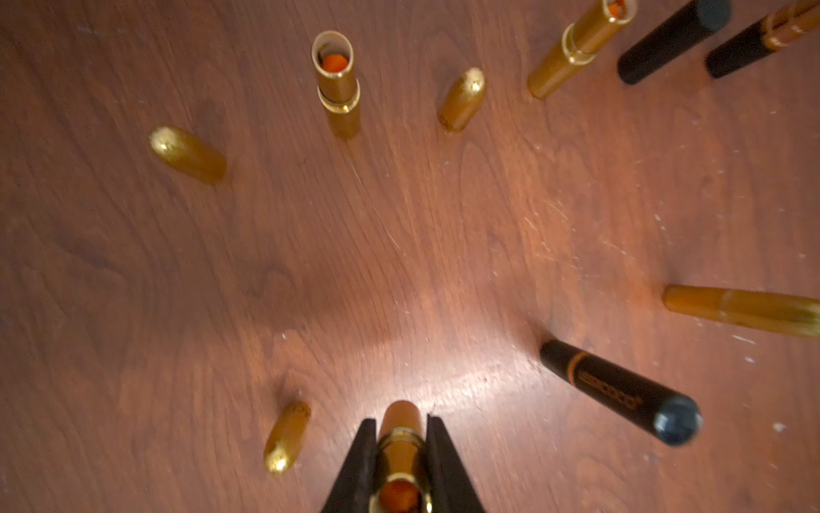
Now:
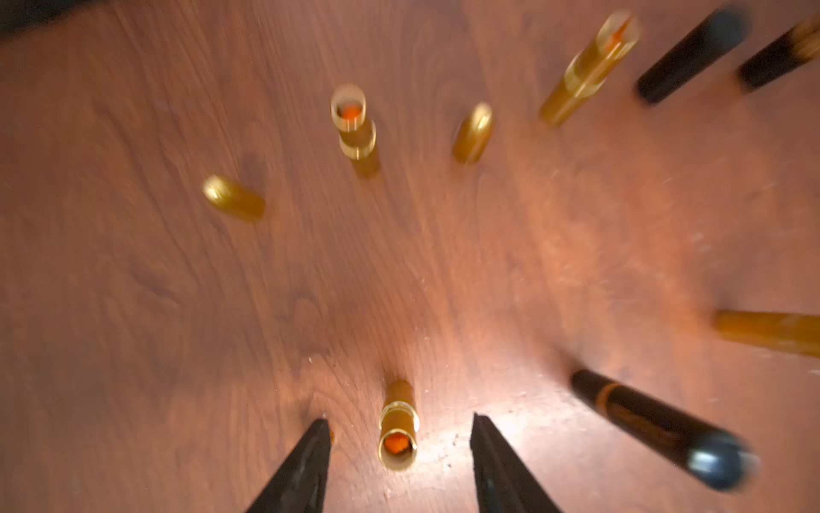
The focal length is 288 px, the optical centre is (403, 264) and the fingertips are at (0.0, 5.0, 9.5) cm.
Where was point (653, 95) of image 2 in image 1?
[632, 75]
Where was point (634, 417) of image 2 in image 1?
[599, 383]
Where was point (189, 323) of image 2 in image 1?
[138, 299]
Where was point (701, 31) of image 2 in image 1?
[692, 8]
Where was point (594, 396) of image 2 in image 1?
[565, 365]
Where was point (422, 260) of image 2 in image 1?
[404, 233]
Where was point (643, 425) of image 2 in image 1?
[607, 390]
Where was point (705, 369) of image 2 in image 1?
[653, 337]
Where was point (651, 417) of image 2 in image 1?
[615, 383]
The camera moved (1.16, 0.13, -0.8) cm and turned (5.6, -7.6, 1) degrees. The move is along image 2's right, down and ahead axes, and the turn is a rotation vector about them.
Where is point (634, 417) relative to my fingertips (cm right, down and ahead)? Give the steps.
Match in image 1: (599, 383)
Lens distortion: small
With the camera's turn undone = (599, 383) rotated by (-5.6, 7.6, -1) degrees = (676, 429)
Shift in x = 676 − 634 = 42 px
Pixels from centre = 676 − 403 = 273 px
Depth = (focal length × move right − pixels from centre × move ahead) ÷ shift = (288 × 1.16 − 273 × (-0.8)) ÷ 42 = (334.08 − (-218.4)) ÷ 42 = 552.48 ÷ 42 = 13.2 cm
Right of the camera ≈ 10.6 cm
Down from the camera ≈ 6.5 cm
Offset = (right, down, depth) − fingertips = (10.6, 6.5, 13.2) − (0.0, 5.0, 9.5) = (10.6, 1.5, 3.7) cm
Between the fingers? no
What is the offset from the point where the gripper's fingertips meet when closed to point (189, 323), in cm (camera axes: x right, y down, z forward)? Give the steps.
Match in image 1: (138, 299)
Lens distortion: small
With the camera's turn undone = (138, 299) rotated by (-5.6, 7.6, -1) degrees = (198, 327)
Shift in x = 198 − 189 = 9 px, too small to triangulate
Depth by eye ≈ 18.8 cm
Right of the camera ≈ -14.0 cm
Down from the camera ≈ 3.6 cm
Offset = (right, down, depth) − fingertips = (-14.0, 3.6, 18.8) − (0.0, 5.0, 9.5) = (-14.0, -1.4, 9.3) cm
Between the fingers? no
